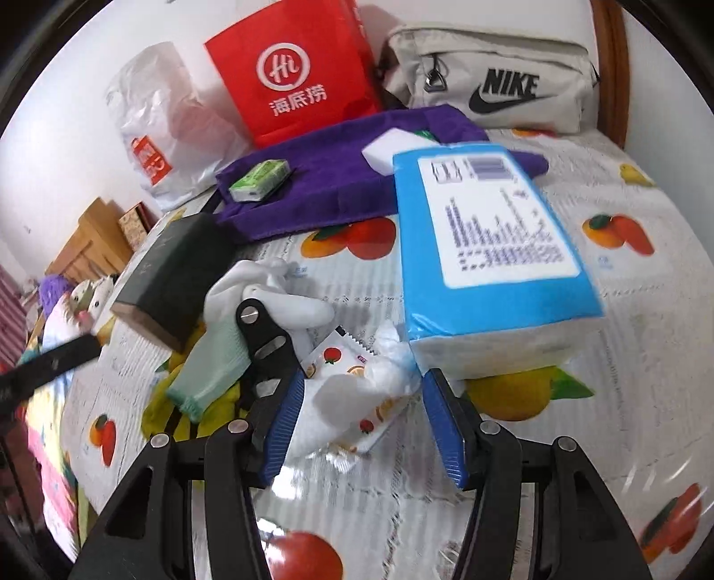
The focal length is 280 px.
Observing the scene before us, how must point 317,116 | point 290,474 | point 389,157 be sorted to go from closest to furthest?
point 290,474 → point 389,157 → point 317,116

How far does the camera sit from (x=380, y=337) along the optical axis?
13.9 cm

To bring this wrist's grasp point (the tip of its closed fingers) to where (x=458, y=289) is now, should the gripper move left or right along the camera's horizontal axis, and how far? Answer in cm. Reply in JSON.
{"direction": "right", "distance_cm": 3.6}

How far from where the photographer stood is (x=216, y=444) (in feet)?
0.206

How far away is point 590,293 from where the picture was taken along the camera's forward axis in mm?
86

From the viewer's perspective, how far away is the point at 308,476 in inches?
4.92

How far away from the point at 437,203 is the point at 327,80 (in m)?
0.334

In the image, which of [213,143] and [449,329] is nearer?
[449,329]

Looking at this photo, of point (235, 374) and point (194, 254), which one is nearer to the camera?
point (235, 374)

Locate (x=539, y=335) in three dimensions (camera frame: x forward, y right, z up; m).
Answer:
(0.093, 0.070, -0.013)

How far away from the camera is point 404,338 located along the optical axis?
13.6cm

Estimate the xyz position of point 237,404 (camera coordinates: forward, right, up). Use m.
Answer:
(0.137, -0.071, -0.057)

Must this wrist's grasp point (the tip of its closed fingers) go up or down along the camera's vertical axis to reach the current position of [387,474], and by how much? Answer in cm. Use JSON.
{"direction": "down", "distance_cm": 4.8}

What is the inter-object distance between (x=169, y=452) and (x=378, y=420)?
10.4 cm

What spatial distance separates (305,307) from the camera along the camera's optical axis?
155mm

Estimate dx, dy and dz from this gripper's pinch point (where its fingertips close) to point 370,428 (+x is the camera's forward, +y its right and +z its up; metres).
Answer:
(0.004, 0.003, -0.029)

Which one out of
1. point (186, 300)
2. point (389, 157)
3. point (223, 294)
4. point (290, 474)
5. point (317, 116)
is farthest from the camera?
point (317, 116)

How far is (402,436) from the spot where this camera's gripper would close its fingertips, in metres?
0.036

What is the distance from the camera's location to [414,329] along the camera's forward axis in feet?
0.334

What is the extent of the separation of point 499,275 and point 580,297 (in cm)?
3.8

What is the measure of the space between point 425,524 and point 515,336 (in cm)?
9.7

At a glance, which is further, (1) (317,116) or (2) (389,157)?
(1) (317,116)

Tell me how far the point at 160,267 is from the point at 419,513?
24.9 centimetres

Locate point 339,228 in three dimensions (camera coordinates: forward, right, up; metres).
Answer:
(0.238, -0.021, 0.067)

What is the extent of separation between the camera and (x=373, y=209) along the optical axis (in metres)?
0.226

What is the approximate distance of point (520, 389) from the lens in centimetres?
12.4

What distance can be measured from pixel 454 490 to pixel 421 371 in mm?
63
